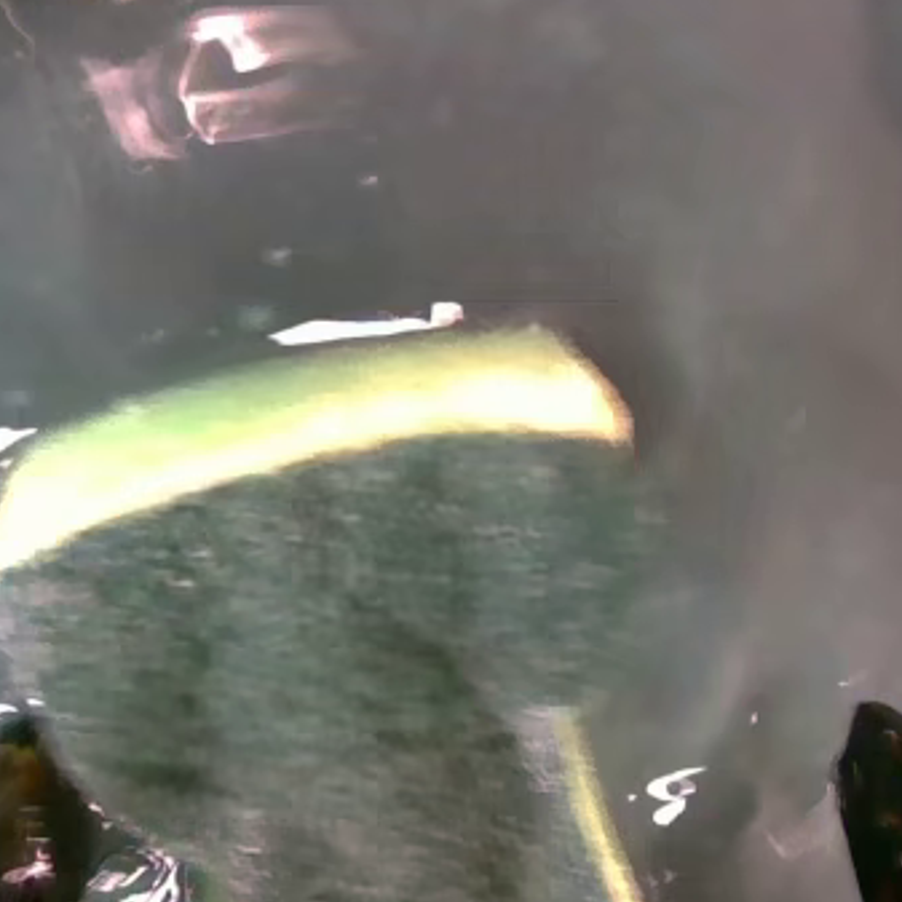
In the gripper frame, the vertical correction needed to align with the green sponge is 27 mm up.
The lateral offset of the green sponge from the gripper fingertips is 14 mm left.
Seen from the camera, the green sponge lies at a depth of 81 mm.
